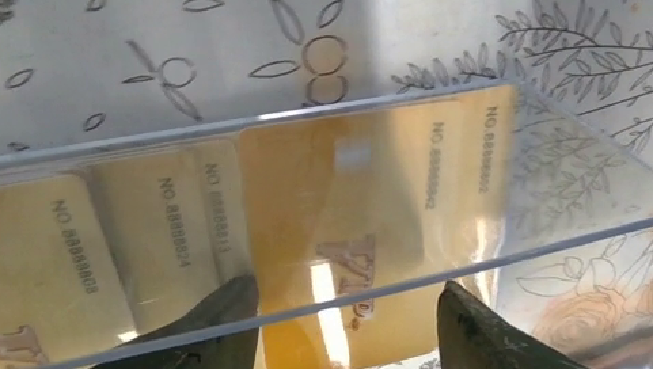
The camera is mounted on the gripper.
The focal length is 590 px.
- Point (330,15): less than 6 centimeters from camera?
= no
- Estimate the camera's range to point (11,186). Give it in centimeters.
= 12.5
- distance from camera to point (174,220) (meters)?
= 0.135
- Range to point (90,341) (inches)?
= 5.4
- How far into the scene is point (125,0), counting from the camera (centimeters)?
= 11.3
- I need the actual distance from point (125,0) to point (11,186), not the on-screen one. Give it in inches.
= 1.8
